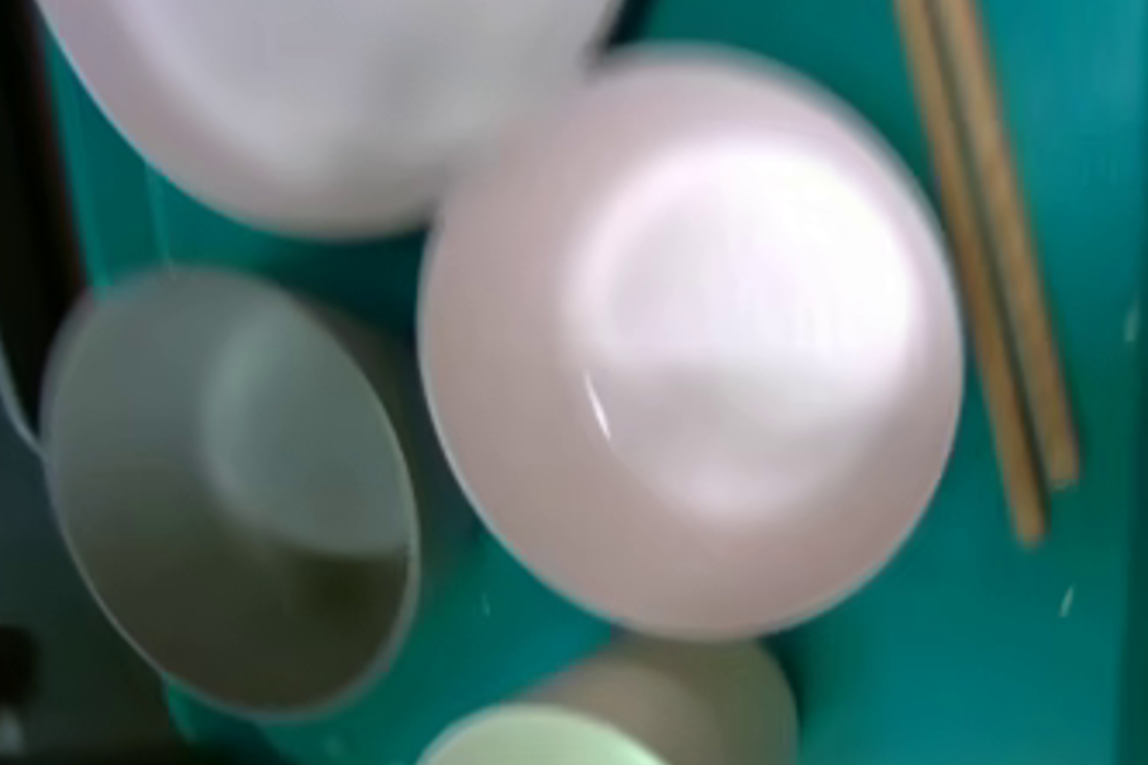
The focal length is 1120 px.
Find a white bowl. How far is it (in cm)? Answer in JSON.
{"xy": [694, 353], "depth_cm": 27.8}
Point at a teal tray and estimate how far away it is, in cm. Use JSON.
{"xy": [991, 677], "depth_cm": 27.8}
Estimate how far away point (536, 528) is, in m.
0.26
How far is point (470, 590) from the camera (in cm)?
32.5
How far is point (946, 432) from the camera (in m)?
0.23
